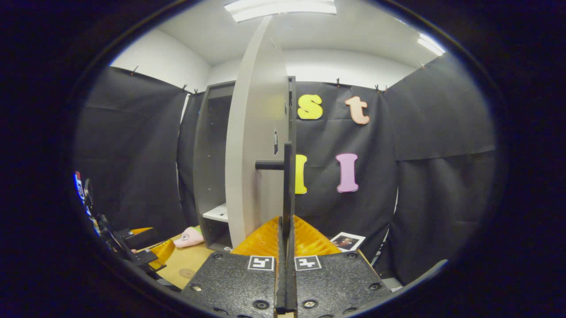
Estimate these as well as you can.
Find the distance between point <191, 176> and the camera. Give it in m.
0.891
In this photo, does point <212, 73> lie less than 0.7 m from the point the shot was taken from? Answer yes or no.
No.
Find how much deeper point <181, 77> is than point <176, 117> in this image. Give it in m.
0.171
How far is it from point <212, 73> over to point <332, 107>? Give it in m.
1.627
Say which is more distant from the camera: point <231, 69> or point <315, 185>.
point <231, 69>
